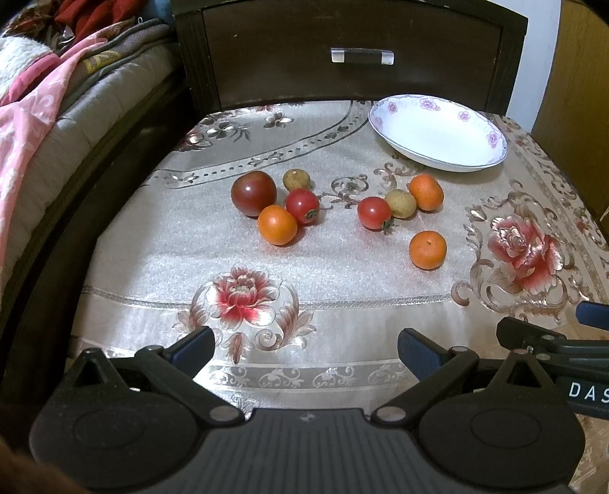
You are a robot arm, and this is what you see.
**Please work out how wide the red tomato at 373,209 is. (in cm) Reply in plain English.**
The red tomato at 373,209 measures 2.9 cm across.

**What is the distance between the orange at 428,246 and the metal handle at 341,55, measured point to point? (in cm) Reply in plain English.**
The segment joining the orange at 428,246 and the metal handle at 341,55 has a length of 30.1 cm.

